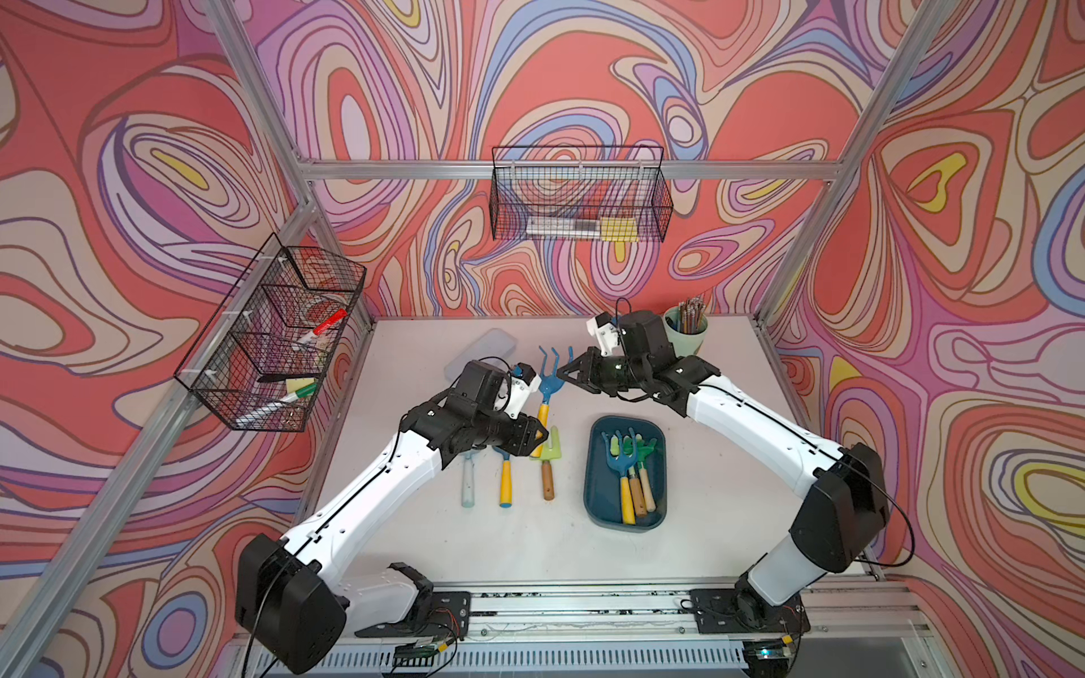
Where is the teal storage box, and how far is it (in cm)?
(602, 502), 87.0 cm
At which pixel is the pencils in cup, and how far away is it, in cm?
(691, 311), 99.5 cm
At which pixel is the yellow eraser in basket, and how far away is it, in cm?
(626, 225), 92.7 cm
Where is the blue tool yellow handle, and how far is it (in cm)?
(622, 463), 92.6 cm
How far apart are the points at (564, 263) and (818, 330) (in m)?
0.660
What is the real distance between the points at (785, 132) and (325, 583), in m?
1.119
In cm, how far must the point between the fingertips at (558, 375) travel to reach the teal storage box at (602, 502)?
29.7
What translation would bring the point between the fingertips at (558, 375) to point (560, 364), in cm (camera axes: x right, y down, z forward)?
0.4, -2.0, 0.5
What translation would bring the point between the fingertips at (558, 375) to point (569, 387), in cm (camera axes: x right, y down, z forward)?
2.0, 2.2, -2.8
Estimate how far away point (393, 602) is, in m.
0.627
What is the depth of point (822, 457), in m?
0.464
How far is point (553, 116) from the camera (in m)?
0.855
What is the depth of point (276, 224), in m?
0.863
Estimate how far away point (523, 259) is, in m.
1.118
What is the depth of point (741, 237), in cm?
106.6
